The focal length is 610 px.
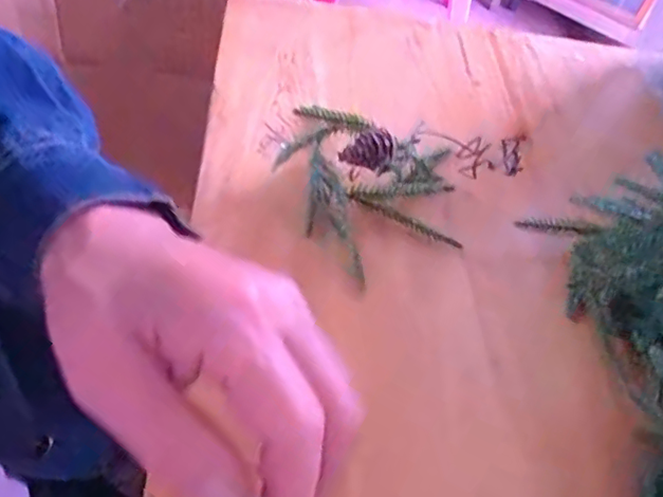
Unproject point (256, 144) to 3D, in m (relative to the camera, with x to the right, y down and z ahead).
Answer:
(-0.050, -0.070, 0.412)

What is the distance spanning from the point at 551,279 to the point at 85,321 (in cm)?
27.6

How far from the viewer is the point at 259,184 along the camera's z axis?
1.244ft

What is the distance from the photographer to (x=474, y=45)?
52.8 cm

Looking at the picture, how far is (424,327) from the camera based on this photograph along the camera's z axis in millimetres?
339

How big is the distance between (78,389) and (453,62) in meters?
0.411

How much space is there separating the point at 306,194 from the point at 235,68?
14.6 centimetres

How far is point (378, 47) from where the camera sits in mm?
510

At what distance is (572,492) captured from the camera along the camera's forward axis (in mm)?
285

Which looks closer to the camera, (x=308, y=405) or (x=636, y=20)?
(x=308, y=405)

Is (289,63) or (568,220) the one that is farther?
(289,63)

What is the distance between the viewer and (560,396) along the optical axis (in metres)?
0.323

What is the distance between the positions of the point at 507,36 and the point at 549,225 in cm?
24.6

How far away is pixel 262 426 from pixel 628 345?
9.92 inches

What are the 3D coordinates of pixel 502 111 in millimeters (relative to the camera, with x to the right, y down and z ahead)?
(134, -107, 469)

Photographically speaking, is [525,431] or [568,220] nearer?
[525,431]

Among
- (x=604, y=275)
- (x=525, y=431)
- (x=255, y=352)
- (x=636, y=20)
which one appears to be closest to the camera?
(x=255, y=352)

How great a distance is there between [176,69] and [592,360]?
2.998ft

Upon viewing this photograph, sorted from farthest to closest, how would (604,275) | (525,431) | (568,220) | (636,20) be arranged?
(636,20) → (568,220) → (604,275) → (525,431)

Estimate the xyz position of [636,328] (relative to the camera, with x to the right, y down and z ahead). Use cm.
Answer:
(17.3, 4.5, 33.7)

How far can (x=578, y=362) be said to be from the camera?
34.0 cm

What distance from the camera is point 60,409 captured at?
37.3cm

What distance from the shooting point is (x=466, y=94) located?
47.5 cm
